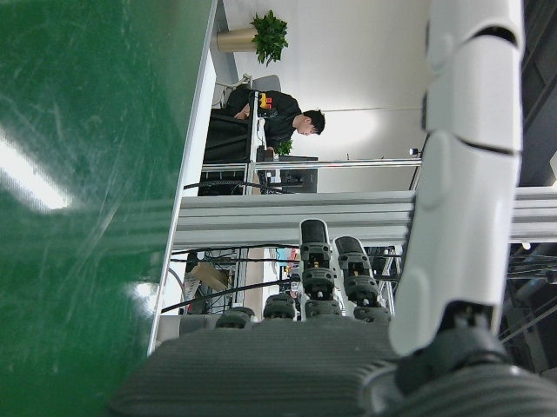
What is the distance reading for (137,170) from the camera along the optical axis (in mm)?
261

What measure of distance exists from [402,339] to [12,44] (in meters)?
0.17

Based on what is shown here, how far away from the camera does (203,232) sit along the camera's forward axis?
440 millimetres

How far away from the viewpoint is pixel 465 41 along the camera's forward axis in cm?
7.2

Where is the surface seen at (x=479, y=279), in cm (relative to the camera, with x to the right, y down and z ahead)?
(3.2, 1.1, 6.5)

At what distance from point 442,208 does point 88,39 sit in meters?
0.21

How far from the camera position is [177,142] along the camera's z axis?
349 millimetres

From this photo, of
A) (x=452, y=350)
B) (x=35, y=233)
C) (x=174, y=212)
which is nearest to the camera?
(x=452, y=350)

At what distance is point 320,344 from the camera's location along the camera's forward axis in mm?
88

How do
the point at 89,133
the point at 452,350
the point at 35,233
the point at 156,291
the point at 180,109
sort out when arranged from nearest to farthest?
the point at 452,350 < the point at 35,233 < the point at 89,133 < the point at 156,291 < the point at 180,109

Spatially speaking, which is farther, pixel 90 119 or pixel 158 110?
pixel 158 110

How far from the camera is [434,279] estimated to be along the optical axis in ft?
0.22

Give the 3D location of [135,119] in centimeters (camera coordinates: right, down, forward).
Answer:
(-9.3, -6.0, 26.0)

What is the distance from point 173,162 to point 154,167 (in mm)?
45

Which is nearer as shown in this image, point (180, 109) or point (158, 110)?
point (158, 110)

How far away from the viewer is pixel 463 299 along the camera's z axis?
6.5 cm

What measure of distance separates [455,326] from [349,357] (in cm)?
2.5

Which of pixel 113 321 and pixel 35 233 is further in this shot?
pixel 113 321

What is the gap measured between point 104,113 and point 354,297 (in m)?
0.17

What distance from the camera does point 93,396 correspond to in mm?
200

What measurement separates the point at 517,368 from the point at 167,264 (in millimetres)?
284

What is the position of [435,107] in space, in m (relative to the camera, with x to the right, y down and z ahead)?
(0.029, -0.019, 0.075)

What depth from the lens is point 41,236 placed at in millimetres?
165
